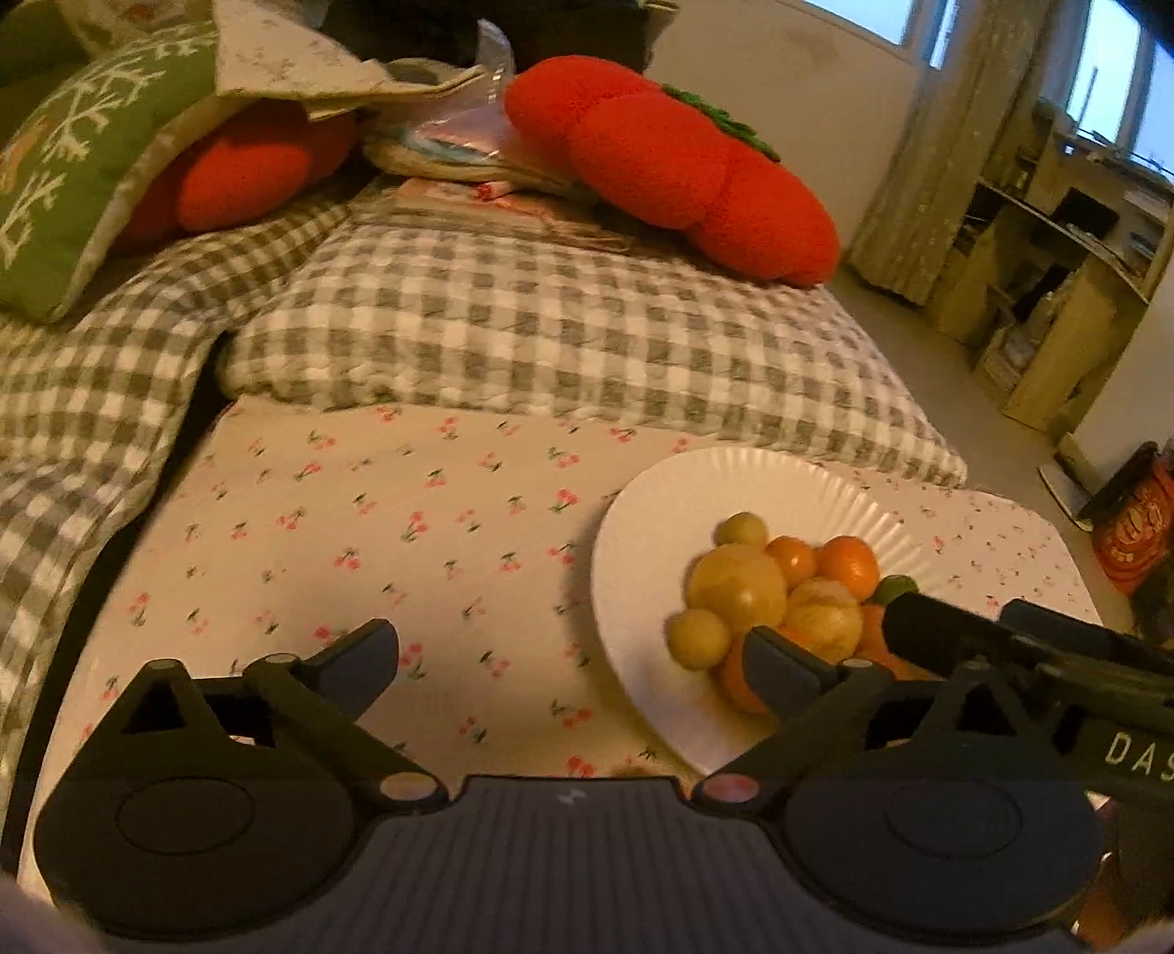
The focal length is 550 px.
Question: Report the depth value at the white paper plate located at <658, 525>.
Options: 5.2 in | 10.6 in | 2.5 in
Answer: 10.6 in

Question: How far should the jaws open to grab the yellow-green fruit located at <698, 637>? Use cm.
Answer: 2.6 cm

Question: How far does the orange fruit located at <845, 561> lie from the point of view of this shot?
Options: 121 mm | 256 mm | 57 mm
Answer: 256 mm

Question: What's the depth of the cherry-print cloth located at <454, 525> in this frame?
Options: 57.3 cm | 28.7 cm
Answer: 28.7 cm

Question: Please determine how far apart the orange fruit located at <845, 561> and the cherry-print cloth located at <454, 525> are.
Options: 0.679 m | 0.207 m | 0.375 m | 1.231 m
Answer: 0.207 m

